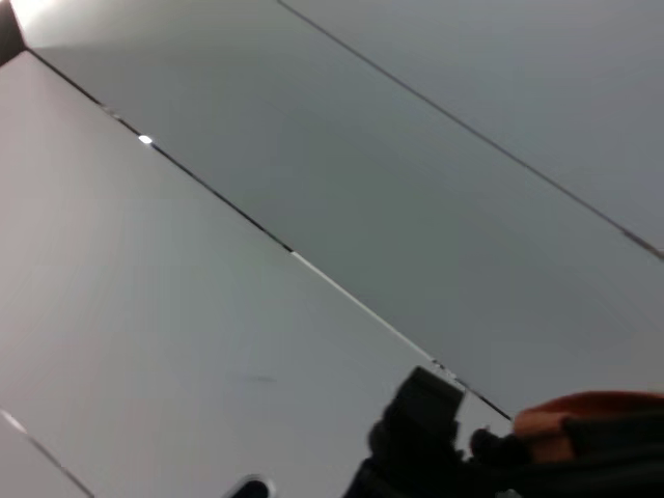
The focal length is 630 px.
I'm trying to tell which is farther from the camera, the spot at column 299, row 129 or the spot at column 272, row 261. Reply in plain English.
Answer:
Checking the spot at column 299, row 129 against the spot at column 272, row 261, the farther from the camera turns out to be the spot at column 272, row 261.
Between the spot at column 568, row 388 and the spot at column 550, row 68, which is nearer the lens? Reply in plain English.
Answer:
The spot at column 550, row 68 and the spot at column 568, row 388 differ in depth, and the closer of them is the spot at column 550, row 68.
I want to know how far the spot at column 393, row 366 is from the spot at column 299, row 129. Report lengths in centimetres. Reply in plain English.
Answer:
Straight-line distance, the spot at column 393, row 366 to the spot at column 299, row 129: 35.1 centimeters.
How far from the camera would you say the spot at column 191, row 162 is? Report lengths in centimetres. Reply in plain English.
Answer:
The camera sees the spot at column 191, row 162 at a depth of 94.4 centimeters.
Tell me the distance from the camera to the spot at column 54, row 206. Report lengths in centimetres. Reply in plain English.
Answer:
The depth at the spot at column 54, row 206 is 92.2 centimeters.
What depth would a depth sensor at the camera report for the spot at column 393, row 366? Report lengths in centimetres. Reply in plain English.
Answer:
The distance from the camera to the spot at column 393, row 366 is 87.2 centimeters.
